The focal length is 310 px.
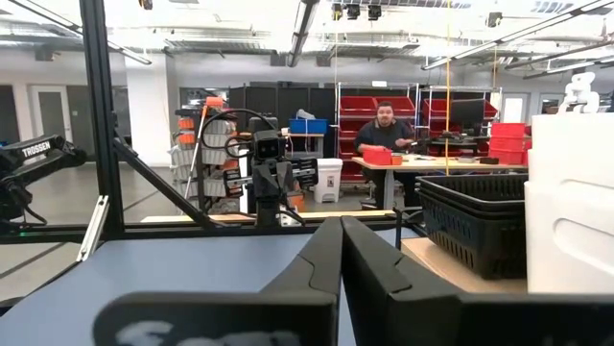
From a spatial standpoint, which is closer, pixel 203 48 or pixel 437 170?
pixel 437 170

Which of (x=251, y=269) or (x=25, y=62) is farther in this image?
(x=25, y=62)

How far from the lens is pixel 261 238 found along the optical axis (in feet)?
2.367

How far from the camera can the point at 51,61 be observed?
3.609 metres

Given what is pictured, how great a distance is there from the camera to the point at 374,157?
2511 millimetres

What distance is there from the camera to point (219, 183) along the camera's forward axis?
8.621 feet

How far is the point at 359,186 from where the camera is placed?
149.15 inches

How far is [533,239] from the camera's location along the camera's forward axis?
7.23 inches

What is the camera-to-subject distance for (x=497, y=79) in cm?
439.9

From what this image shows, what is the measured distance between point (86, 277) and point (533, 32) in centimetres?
515.4

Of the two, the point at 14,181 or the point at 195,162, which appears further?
the point at 195,162

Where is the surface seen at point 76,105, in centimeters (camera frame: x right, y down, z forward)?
(-278.4, -82.6, 368.8)

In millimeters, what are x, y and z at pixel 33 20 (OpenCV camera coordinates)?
(-3041, -1694, 3405)

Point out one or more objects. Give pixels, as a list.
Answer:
- person (389, 126)

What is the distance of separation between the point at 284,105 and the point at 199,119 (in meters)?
1.494

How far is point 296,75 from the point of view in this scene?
445.8 cm

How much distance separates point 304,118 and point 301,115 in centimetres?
7.1

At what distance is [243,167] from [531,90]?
528.4 centimetres
